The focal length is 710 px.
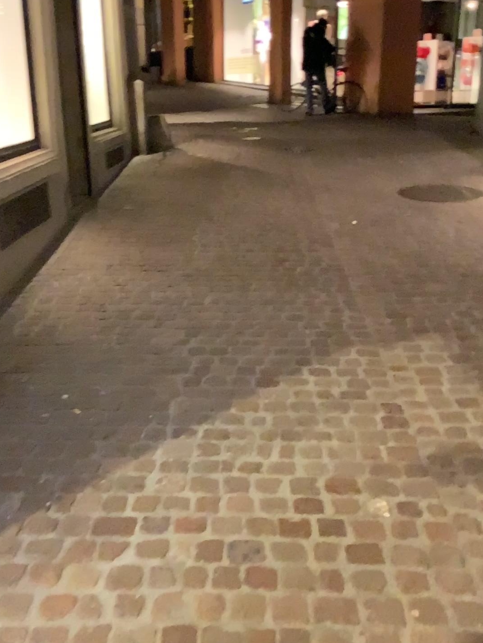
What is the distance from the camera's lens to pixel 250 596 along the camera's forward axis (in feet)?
6.02

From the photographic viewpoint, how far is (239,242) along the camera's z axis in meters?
5.00

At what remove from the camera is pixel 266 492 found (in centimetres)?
228

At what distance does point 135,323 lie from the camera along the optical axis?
3603mm

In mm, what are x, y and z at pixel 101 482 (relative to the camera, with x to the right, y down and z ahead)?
(-462, 532, 2322)

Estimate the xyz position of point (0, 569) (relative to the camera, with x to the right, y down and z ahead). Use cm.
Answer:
(-67, 69, 193)

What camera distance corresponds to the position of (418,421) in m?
2.69

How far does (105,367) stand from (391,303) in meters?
1.64

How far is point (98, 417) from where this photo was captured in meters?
2.71

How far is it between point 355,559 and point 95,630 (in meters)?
0.73

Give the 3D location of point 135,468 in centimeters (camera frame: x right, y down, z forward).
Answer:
(-36, 50, 240)

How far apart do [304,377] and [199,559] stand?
122cm

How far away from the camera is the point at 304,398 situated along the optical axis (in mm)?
2876

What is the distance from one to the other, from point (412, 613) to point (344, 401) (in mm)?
1142

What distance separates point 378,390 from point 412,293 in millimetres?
1248

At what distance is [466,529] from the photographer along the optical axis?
210 centimetres

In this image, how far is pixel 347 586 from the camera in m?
1.87
